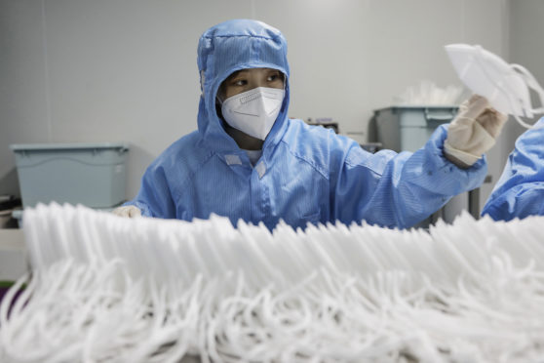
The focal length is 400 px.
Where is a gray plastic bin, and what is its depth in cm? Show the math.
Position in the image: (71, 173)
Opposite edges: (17, 170), (124, 176)
Size in pixels = √((124 - 17)² + (176 - 170)²) = 107 px
Real size ≈ 47.4 cm
Depth = focal length × real size / size in pixels = 400 × 47.4 / 107 = 177.2 cm
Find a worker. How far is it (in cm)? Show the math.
Position in the image: (296, 151)
Opposite edges: (174, 142), (484, 175)
Size in pixels = √((484 - 174)² + (175 - 142)²) = 312 px
Real size ≈ 78.3 cm
Depth = focal length × real size / size in pixels = 400 × 78.3 / 312 = 100.4 cm
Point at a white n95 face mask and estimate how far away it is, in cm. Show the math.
Position in the image: (253, 110)
Opposite edges: (225, 120), (283, 100)
Size in pixels = √((283 - 225)² + (120 - 100)²) = 61 px
Real size ≈ 15.2 cm
Depth = focal length × real size / size in pixels = 400 × 15.2 / 61 = 99.7 cm
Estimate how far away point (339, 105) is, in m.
2.155
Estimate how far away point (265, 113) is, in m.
0.991
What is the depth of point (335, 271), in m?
0.548
